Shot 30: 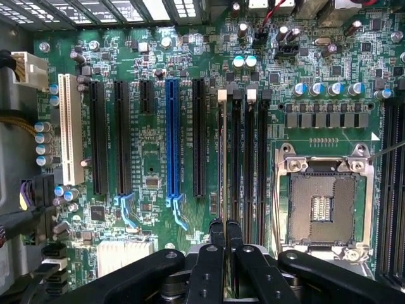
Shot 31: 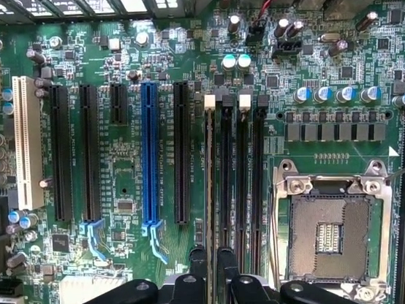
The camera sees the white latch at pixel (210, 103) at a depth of 17 cm.
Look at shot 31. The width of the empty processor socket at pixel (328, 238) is 5 cm.
